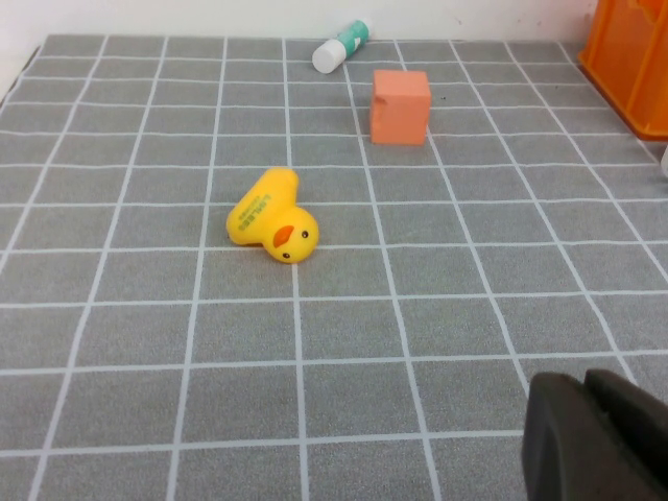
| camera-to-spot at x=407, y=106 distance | 41.4 centimeters |
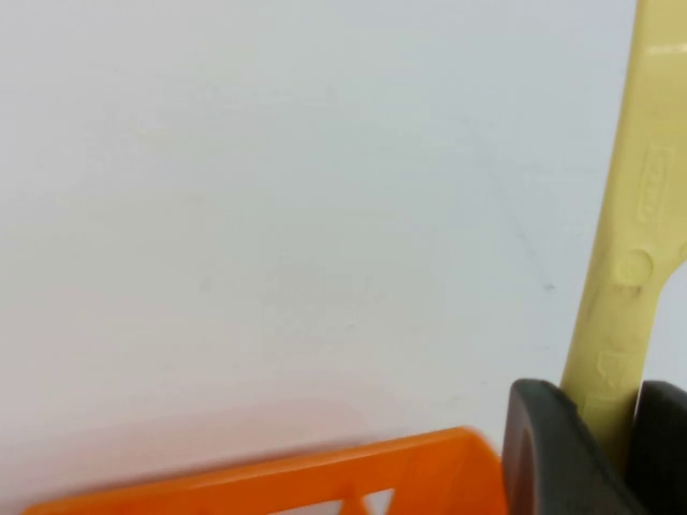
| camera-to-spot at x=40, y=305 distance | 25.8 centimeters |
